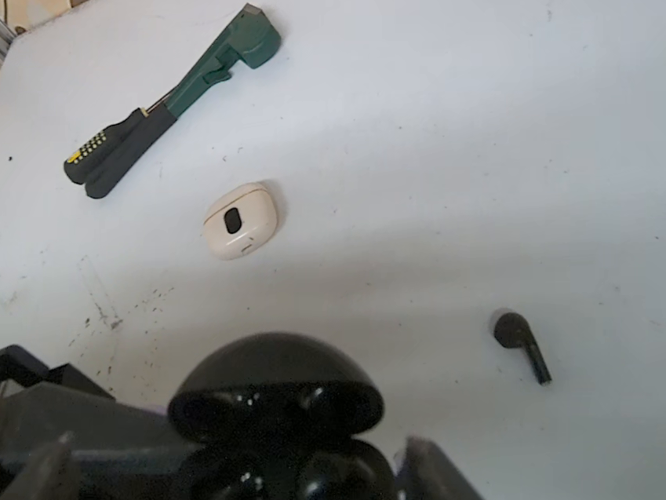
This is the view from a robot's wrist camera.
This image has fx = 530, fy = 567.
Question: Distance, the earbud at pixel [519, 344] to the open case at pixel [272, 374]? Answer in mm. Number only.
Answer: 192

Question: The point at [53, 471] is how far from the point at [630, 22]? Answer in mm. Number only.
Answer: 367

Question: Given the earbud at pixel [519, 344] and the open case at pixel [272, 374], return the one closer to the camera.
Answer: open case

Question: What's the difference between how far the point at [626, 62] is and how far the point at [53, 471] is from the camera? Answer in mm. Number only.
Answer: 241

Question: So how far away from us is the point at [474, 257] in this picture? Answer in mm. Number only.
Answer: 313

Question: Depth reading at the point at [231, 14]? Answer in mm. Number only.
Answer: 496

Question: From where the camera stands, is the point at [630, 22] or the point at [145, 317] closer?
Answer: point at [630, 22]

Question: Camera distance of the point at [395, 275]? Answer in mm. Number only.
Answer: 326

